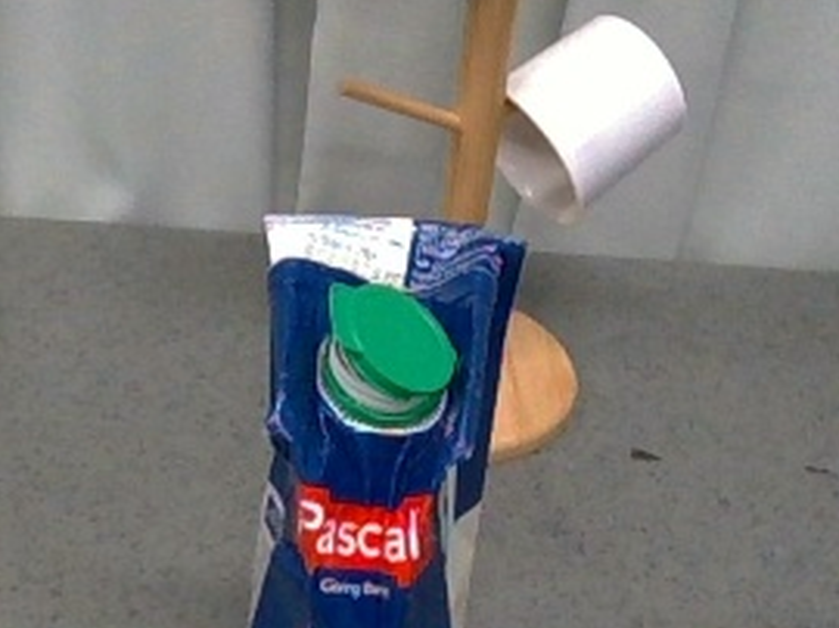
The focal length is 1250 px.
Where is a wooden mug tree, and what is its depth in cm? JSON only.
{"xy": [539, 380], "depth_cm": 58.9}
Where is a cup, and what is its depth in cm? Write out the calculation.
Location: (595, 101)
Endpoints: (506, 179), (656, 49)
Size in the image = sqrt((656 - 506)^2 + (179 - 49)^2) = 198 px
True size ≈ 8.4 cm
Depth = focal length * true size / size in the image = 1250 * 8.4 / 198 = 53.0 cm
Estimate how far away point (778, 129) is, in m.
0.676
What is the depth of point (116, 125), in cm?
68.7
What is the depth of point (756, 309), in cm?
68.2
